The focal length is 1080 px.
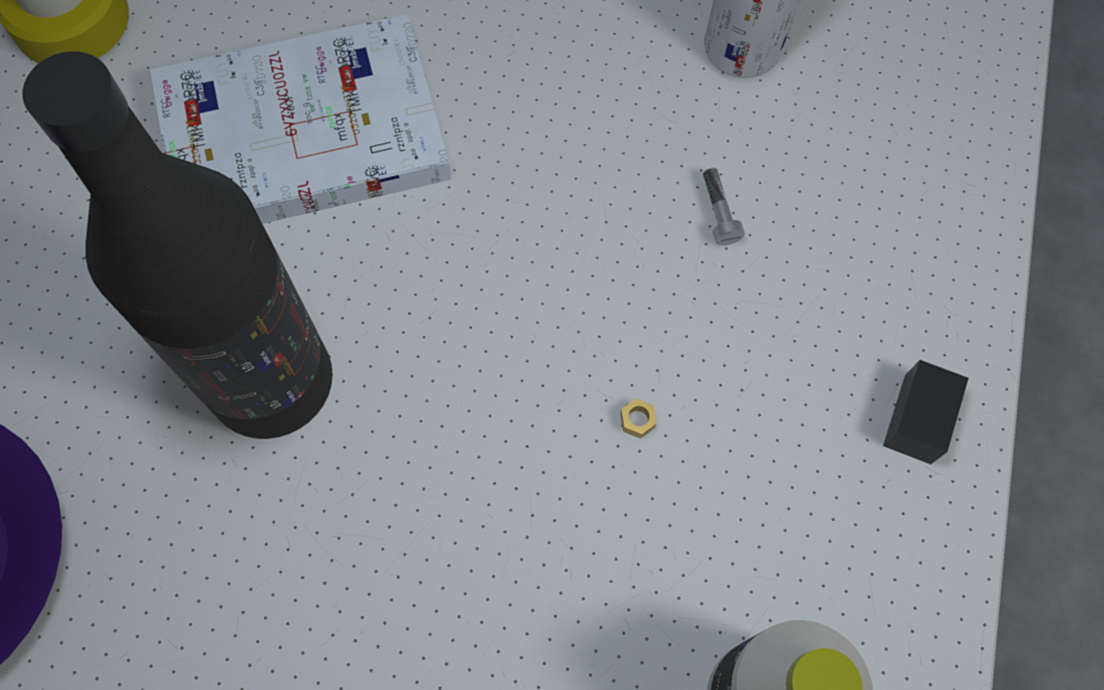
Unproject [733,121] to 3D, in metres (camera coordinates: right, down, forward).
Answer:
(0.121, -0.149, 0.720)

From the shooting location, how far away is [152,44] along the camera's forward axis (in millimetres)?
735

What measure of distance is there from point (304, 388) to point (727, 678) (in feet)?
0.898

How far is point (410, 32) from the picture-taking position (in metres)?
0.715

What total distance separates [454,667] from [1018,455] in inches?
45.10

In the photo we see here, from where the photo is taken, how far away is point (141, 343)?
2.156 ft

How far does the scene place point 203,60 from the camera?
2.313ft

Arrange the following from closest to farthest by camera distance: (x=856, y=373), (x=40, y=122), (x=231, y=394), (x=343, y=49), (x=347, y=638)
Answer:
(x=40, y=122)
(x=231, y=394)
(x=347, y=638)
(x=856, y=373)
(x=343, y=49)

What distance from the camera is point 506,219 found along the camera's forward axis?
0.691 m

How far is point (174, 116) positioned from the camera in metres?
0.689

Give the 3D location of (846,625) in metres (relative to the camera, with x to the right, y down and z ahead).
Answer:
(0.164, 0.157, 0.603)

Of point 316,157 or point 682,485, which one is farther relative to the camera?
point 316,157

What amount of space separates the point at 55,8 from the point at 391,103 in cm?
22.4

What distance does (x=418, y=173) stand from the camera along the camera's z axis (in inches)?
26.91

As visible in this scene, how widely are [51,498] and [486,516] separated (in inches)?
9.54

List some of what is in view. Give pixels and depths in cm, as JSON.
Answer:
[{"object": "block", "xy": [925, 412], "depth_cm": 61.9}, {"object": "bolt", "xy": [722, 211], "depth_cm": 67.9}]

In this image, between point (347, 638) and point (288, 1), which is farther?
point (288, 1)

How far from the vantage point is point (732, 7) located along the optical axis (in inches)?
26.44
